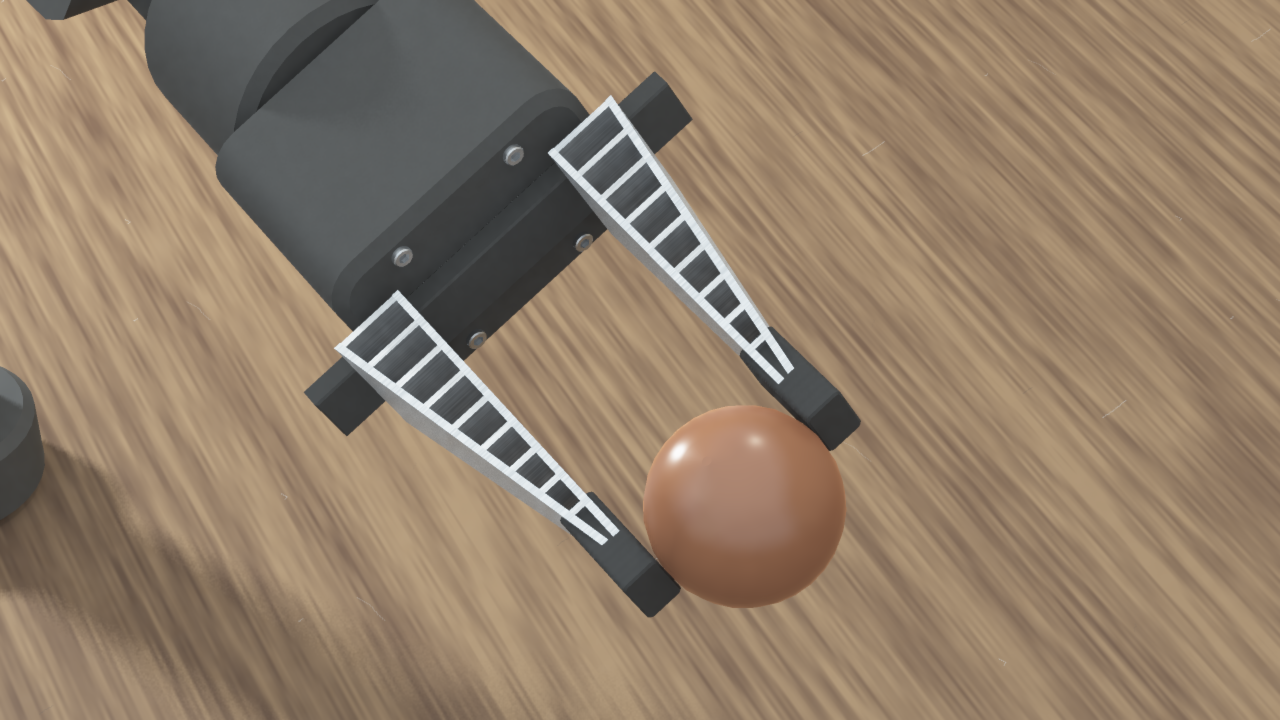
Estimate the ball's real width, not how big it looks in the image. -> about 4.2 cm
Could you estimate how far the ball is from the camera? -> about 63.7 cm
